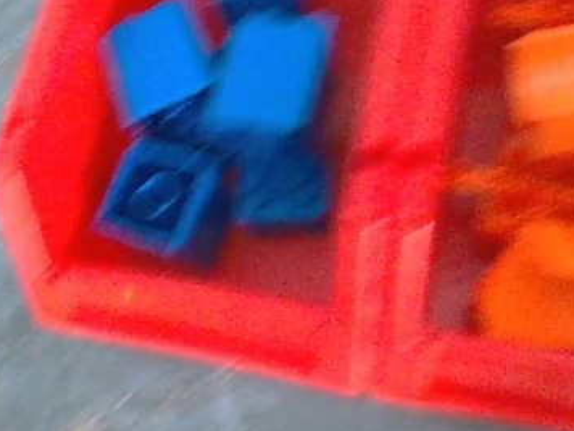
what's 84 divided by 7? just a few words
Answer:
12
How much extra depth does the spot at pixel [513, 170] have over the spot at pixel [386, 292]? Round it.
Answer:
Around 4 centimeters
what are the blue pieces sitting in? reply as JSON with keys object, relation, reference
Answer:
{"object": "blue pieces", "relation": "in", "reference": "left compartment of the red tray"}
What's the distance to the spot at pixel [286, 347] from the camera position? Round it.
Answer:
Around 20 centimeters
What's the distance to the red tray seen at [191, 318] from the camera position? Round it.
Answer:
Around 20 centimeters
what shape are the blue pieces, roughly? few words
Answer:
blocky, roughly square
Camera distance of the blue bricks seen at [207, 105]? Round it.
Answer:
Around 21 centimeters
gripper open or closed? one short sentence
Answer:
Can't tell, the gripper isn't visible in this photo.
